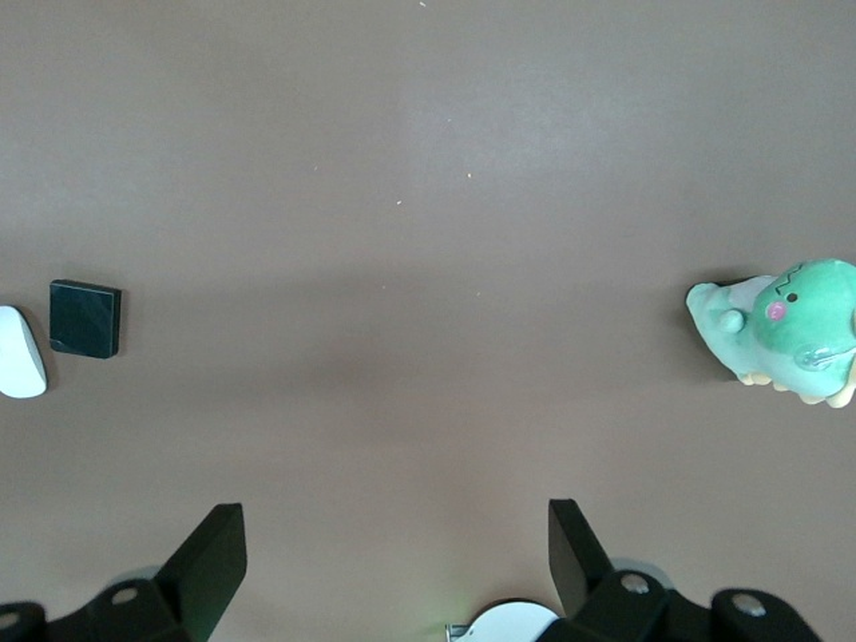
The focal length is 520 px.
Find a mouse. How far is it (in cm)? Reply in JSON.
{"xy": [18, 353], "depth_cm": 60.3}
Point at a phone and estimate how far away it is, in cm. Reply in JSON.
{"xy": [86, 318], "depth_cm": 59.4}
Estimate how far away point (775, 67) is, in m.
0.546
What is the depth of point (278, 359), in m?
0.622
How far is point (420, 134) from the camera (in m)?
0.563
